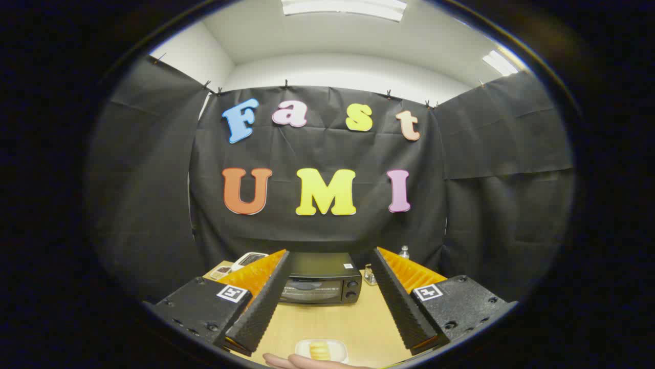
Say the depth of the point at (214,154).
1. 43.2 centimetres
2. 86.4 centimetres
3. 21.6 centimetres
2
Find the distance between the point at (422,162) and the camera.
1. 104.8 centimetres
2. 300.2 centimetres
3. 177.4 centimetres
1
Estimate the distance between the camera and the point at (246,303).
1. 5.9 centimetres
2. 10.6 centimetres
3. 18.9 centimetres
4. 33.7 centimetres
1
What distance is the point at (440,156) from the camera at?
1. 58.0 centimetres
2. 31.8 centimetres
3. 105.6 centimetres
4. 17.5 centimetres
3
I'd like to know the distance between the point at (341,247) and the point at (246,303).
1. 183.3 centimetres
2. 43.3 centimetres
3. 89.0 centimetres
3
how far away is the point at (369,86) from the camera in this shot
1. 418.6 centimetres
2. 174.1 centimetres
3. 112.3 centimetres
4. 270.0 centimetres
3
